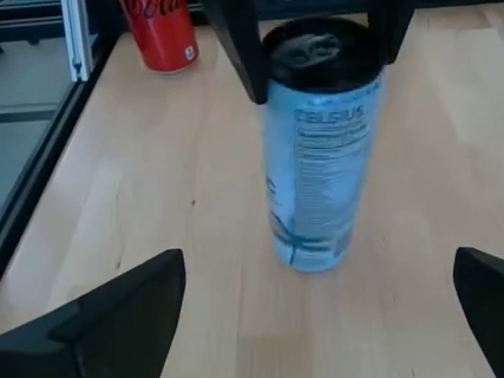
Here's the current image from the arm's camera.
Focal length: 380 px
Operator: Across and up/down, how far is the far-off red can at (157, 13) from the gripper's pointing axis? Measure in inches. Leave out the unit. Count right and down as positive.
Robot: [-5.4, -3.9]
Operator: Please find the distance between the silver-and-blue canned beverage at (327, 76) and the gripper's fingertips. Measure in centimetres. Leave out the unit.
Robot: 7.8
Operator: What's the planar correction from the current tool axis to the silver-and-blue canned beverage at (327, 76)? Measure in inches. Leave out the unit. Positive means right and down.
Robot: [0.2, -1.9]
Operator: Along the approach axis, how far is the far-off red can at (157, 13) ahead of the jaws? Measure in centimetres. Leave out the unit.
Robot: 32.7
